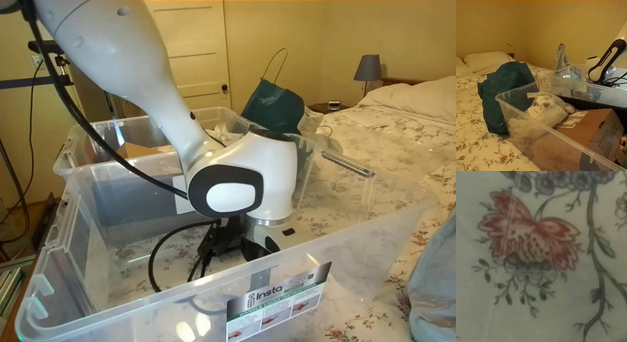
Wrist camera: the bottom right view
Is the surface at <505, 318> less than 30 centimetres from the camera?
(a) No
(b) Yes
(b)

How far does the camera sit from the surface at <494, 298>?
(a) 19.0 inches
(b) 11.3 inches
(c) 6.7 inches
(c)

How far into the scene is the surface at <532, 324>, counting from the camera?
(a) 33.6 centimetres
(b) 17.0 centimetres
(b)

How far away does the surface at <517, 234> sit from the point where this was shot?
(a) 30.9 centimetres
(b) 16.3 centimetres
(b)

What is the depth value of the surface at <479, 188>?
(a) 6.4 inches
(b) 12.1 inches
(a)

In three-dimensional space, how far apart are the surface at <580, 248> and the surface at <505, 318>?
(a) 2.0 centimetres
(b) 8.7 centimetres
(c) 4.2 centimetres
(c)

